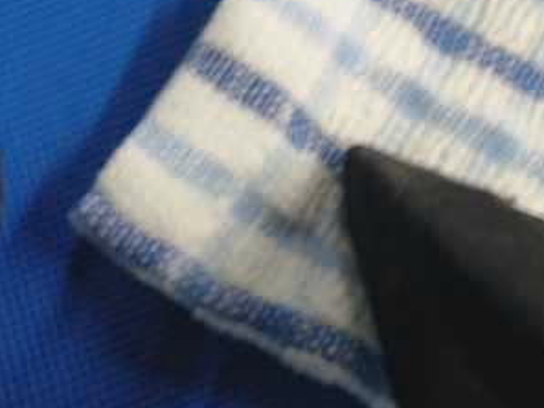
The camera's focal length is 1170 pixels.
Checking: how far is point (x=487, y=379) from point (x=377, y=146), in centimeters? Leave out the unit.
6.3
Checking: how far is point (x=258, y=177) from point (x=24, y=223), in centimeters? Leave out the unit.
3.4
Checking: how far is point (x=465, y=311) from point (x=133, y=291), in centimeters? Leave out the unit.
6.4
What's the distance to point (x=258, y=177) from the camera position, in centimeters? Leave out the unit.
16.3
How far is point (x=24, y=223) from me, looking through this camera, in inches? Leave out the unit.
6.6
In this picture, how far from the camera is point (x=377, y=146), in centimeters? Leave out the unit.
16.9
